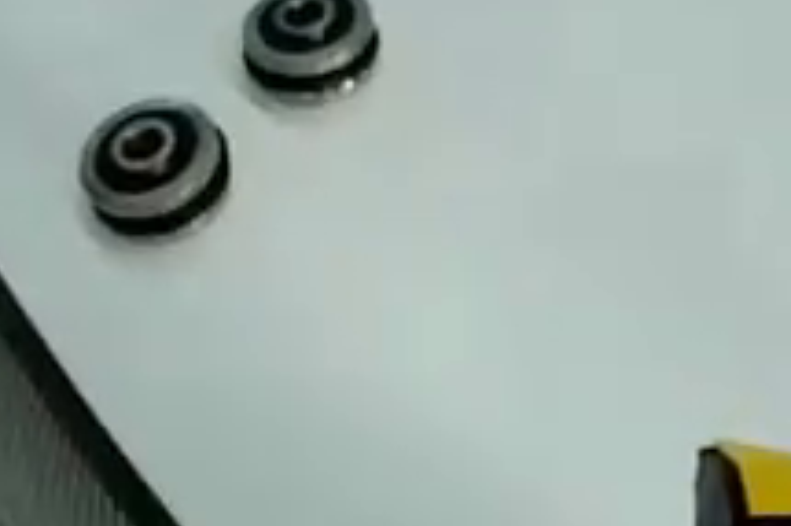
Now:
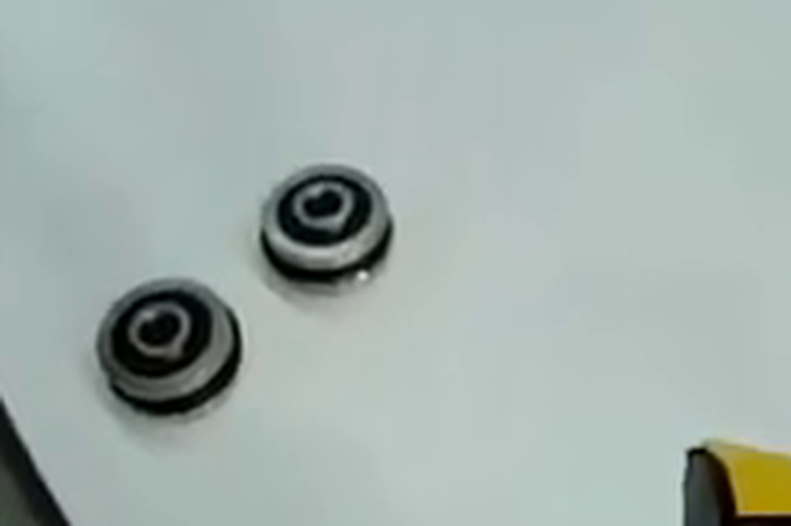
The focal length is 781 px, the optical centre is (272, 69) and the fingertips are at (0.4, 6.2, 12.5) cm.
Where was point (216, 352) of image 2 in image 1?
[202, 164]
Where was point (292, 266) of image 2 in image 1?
[275, 75]
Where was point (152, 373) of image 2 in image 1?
[136, 189]
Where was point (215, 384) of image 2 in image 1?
[202, 198]
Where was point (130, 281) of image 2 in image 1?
[112, 108]
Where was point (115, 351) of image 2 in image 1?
[98, 170]
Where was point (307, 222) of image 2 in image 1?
[289, 30]
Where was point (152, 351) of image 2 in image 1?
[135, 166]
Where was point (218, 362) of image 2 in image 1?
[205, 175]
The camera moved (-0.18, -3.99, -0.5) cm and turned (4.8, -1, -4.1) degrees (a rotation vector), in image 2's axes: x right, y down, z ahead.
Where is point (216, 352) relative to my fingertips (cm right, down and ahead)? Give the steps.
Same point in image 1: (202, 164)
Lens distortion: too large to triangulate
Estimated depth ≈ 21.9 cm
Right of the camera ≈ -1.6 cm
Down from the camera ≈ 8.3 cm
From the fingertips = (right, down, depth) − fingertips = (-1.6, 8.3, 21.9) − (0.4, 6.2, 12.5) = (-2.0, 2.1, 9.4) cm
Between the fingers? no
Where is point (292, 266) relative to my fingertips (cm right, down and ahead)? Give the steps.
Same point in image 1: (275, 75)
Lens distortion: small
With the camera's turn undone = (275, 75) rotated by (-4.8, 1, 4.1) degrees = (286, 141)
Parallax in y = 141 − 266 = -125 px
Pixels from centre = 141 − 69 = 72 px
Depth = (focal length × move down − pixels from centre × move ahead) ÷ parallax = (781 × (-3.99) − 72 × (-0.5)) ÷ (-125) = (-3116.19 − (-36)) ÷ (-125) = -3080.19 ÷ (-125) = 24.6 cm
Right of the camera ≈ 0.6 cm
Down from the camera ≈ 6.4 cm
From the fingertips = (right, down, depth) − fingertips = (0.6, 6.4, 24.6) − (0.4, 6.2, 12.5) = (0.2, 0.2, 12.1) cm
Between the fingers? no
